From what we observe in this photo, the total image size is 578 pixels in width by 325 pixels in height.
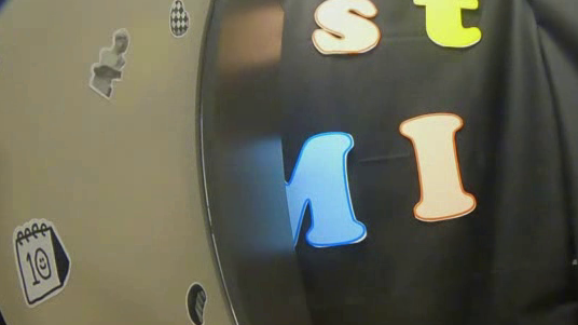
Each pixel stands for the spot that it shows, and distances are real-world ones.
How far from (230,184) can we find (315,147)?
0.46 m

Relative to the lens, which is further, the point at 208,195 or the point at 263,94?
the point at 263,94

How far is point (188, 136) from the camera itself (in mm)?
345

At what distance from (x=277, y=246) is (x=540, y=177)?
0.66m

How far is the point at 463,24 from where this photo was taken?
84.2cm

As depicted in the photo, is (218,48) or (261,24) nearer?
(218,48)

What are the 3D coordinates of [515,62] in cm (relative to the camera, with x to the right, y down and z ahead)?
(57.1, -34.2, 75.4)

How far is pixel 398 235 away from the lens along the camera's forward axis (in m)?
0.78

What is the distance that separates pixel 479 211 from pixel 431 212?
0.13 metres

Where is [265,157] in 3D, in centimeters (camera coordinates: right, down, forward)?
(-3.8, -1.0, 56.1)

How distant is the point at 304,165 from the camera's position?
83.0 cm

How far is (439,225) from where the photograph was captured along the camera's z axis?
2.496 feet

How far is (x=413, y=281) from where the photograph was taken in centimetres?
75.9

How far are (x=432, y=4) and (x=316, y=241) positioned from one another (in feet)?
2.69

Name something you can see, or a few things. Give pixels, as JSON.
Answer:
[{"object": "cabinet door", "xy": [99, 254]}]

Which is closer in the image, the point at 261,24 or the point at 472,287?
the point at 261,24

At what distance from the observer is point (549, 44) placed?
2.283 feet

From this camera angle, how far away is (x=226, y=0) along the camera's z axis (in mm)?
385
